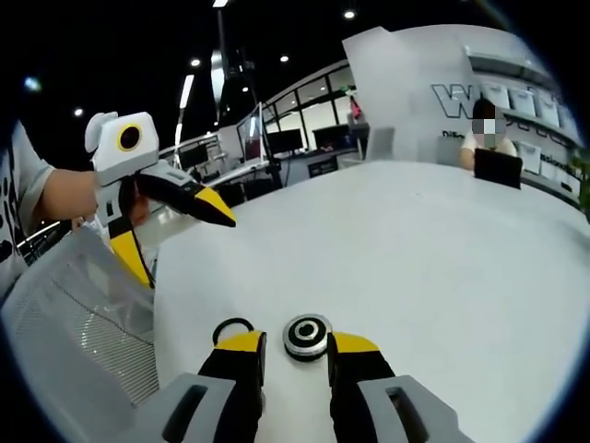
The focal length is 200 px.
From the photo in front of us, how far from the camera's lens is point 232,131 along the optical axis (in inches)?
170.93

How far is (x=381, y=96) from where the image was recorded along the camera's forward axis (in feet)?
6.064

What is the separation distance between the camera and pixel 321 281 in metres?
0.230

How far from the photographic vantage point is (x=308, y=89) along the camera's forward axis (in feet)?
10.270

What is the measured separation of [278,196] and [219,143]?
4413 millimetres

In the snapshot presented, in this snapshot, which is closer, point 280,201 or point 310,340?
point 310,340

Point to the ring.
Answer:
(232, 328)

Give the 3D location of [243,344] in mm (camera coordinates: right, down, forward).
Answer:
(-27, 55, 84)

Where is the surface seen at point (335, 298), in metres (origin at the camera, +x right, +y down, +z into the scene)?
(0.041, 0.068, 0.199)

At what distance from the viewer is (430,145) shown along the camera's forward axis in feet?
5.731

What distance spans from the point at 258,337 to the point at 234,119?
5.406 meters

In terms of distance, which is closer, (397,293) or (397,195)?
(397,293)

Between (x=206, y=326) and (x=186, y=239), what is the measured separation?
1.126 feet

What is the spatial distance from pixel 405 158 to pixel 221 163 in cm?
372.3

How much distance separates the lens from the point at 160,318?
0.203 metres

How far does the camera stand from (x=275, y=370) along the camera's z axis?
134 millimetres

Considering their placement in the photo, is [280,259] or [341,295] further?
[280,259]

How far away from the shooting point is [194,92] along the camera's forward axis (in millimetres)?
2401
